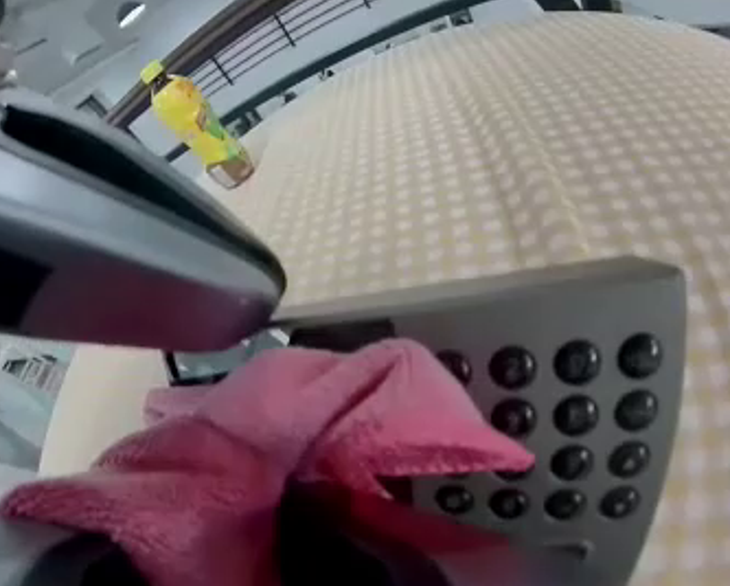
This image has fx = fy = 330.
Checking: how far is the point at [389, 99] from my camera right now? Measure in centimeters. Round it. 45 cm
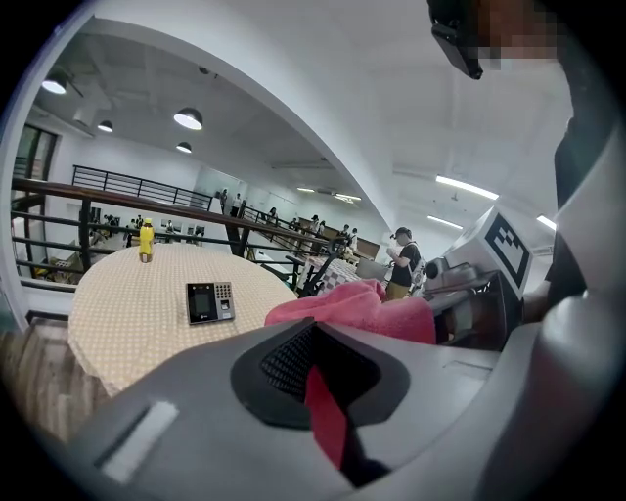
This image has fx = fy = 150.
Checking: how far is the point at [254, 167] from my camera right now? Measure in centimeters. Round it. 630 cm
